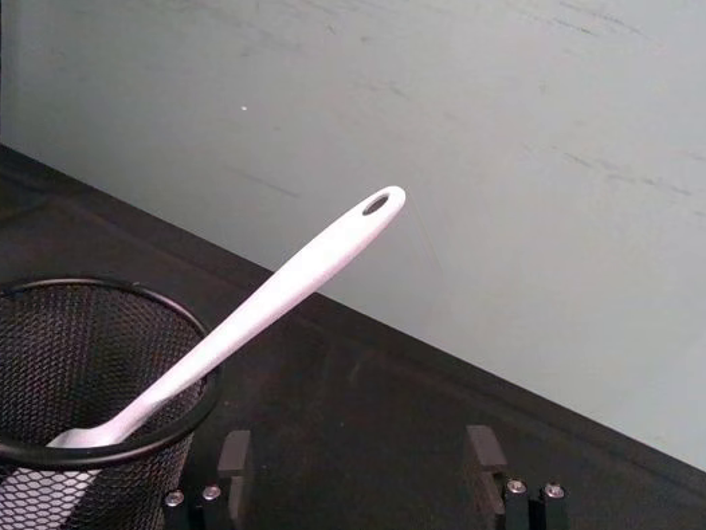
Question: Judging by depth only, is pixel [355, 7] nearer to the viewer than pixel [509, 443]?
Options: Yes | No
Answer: No

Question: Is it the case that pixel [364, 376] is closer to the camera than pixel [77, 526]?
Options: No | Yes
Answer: No

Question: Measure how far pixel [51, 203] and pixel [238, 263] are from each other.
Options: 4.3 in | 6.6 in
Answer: 6.6 in

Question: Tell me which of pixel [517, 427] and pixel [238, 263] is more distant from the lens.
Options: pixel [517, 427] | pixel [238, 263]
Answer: pixel [238, 263]

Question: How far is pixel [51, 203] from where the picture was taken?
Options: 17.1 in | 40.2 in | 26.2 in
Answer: 17.1 in

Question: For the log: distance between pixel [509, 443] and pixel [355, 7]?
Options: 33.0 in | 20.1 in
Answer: 20.1 in

